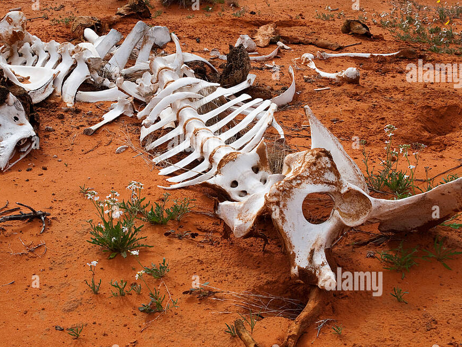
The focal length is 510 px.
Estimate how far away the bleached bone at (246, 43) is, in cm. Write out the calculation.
Edges: (236, 39), (256, 48)
True size ~ 30.1 cm
Size in pixels = sqrt((256 - 236)**2 + (48 - 39)**2) = 22 px
Distance = focal length * true size / size in pixels = 510 * 30.1 / 22 = 697.8 cm
